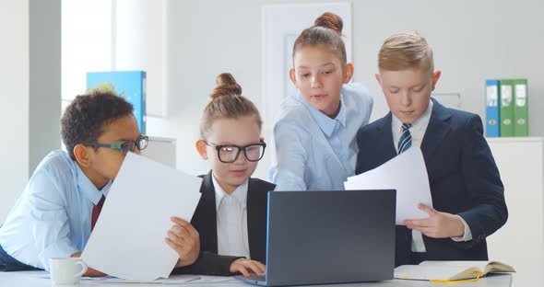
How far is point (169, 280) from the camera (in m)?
1.844
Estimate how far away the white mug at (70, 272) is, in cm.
174.5
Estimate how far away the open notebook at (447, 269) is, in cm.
186.7
